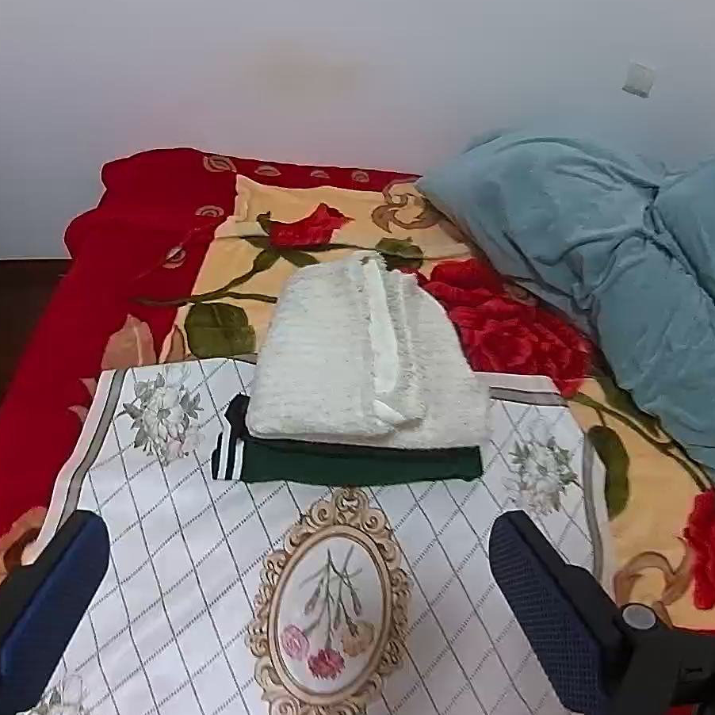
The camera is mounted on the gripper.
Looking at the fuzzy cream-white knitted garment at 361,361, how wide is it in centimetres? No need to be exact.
Somewhere near 29 centimeters.
